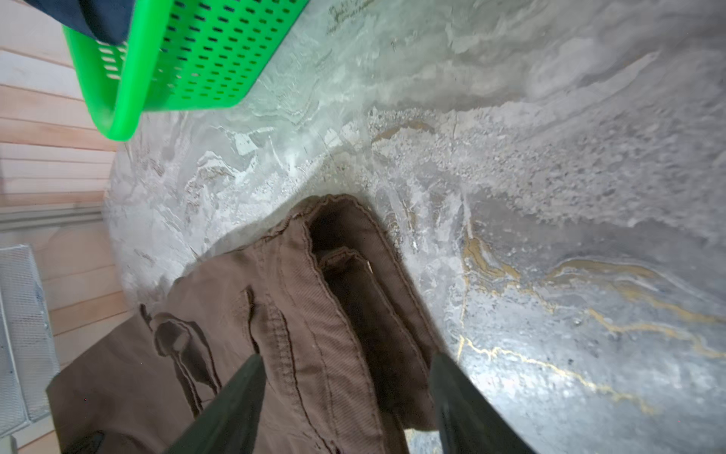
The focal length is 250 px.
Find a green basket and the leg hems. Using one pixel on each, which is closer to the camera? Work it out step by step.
Green basket: pixel (204, 51), depth ~ 15.7 cm
Leg hems: pixel (337, 243), depth ~ 18.1 cm
Compare the depths: 15.7 < 18.1
Closer to the camera: green basket
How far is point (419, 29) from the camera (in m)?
0.135
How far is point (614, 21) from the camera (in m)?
0.095
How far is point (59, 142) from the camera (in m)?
0.472
